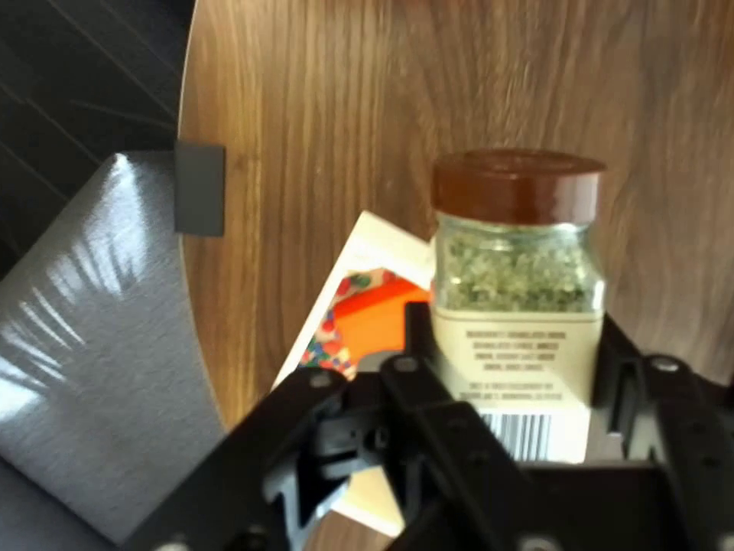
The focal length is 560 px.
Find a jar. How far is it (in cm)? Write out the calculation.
Pixel: (518, 303)
Edges: (432, 304), (603, 304)
Size in the image = 603 - 432 = 171 px
Actual size ≈ 4.2 cm
Depth = focal length · actual size / size in the image = 560 · 4.2 / 171 = 13.8 cm
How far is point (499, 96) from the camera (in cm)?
29.0
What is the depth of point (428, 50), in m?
0.285
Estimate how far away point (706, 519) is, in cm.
7.3
